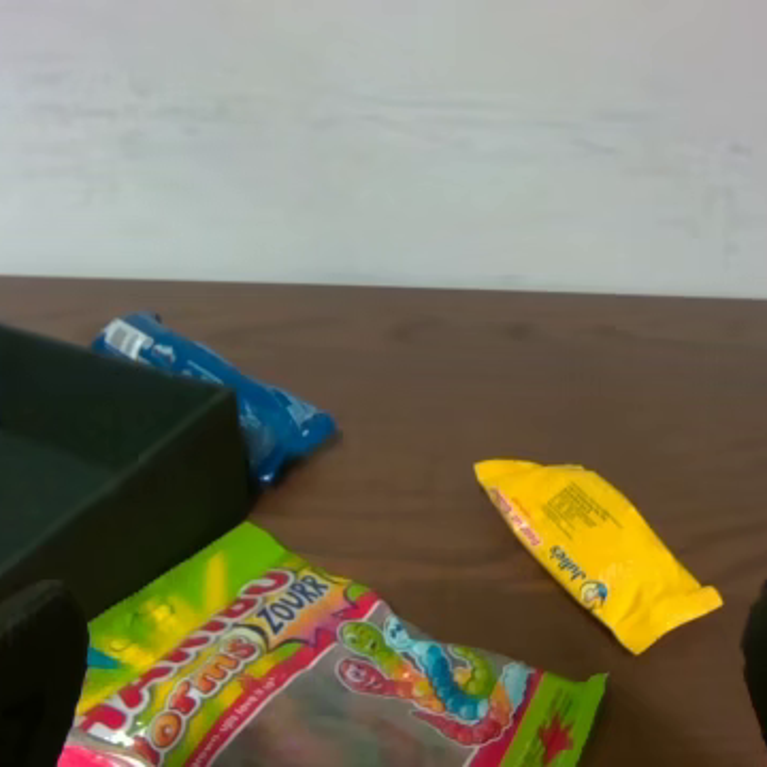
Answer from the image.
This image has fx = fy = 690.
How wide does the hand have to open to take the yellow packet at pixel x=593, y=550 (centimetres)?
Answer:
roughly 5.1 centimetres
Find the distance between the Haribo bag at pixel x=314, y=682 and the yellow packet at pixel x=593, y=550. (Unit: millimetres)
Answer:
roughly 138 millimetres
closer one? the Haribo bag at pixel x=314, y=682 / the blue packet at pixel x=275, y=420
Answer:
the Haribo bag
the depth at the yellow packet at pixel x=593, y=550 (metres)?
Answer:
roughly 0.311 metres
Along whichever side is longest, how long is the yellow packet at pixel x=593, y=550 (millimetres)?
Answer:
roughly 115 millimetres
